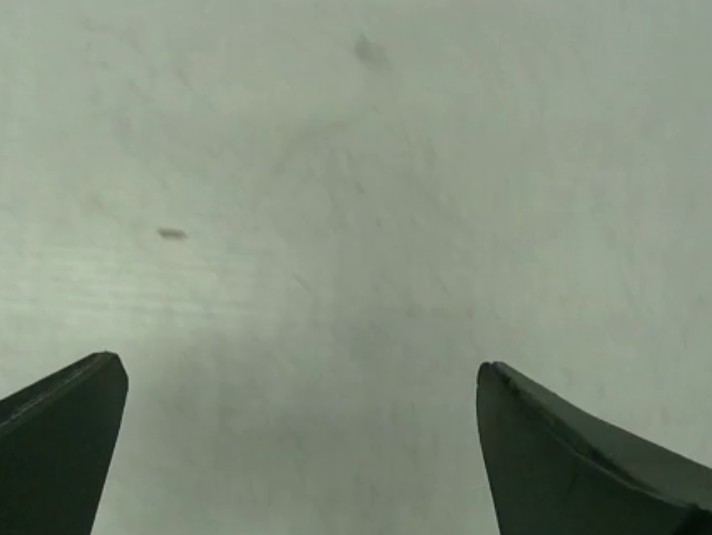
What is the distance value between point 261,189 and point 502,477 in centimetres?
21.2

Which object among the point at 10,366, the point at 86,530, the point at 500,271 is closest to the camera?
the point at 86,530

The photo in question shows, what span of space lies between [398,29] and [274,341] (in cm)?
16.7

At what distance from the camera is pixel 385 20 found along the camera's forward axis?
1.096ft

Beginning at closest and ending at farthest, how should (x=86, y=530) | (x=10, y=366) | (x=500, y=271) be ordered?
(x=86, y=530), (x=10, y=366), (x=500, y=271)

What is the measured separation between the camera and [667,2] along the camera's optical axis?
0.372m

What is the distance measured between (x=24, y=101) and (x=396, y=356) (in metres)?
0.209

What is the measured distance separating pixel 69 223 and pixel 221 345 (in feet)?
0.289

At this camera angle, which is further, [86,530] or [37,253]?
[37,253]

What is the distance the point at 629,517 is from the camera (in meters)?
0.076

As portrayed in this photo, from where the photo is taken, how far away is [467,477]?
32.0 centimetres

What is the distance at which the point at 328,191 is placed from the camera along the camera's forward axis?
0.319 m

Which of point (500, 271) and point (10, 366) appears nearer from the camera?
point (10, 366)

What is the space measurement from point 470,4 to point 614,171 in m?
0.114

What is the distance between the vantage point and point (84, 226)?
29.2 centimetres

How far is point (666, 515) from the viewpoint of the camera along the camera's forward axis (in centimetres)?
6.9

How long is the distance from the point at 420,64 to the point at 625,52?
116mm

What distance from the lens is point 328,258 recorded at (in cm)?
31.5

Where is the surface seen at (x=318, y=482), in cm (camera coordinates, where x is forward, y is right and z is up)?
(30.3, -1.8, -10.1)

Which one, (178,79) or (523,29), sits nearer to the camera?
(178,79)

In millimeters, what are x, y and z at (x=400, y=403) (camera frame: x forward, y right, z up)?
(316, 21, -66)

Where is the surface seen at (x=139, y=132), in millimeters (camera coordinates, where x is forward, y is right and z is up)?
(301, -100, 62)

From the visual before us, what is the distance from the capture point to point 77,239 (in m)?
0.291
